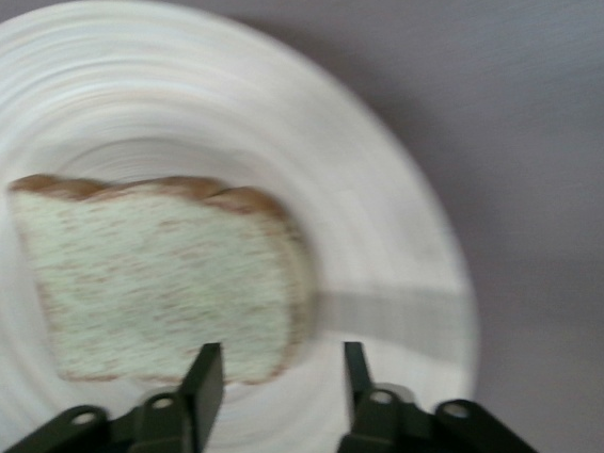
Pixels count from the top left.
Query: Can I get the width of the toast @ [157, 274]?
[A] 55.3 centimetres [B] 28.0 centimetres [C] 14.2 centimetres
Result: C
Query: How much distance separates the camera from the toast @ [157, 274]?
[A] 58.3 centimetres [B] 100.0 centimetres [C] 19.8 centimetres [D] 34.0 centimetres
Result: C
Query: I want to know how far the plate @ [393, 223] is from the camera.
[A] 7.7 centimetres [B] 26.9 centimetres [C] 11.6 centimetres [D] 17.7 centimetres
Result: D
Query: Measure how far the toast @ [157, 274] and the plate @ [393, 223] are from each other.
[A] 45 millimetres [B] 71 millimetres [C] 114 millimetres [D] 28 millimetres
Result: C
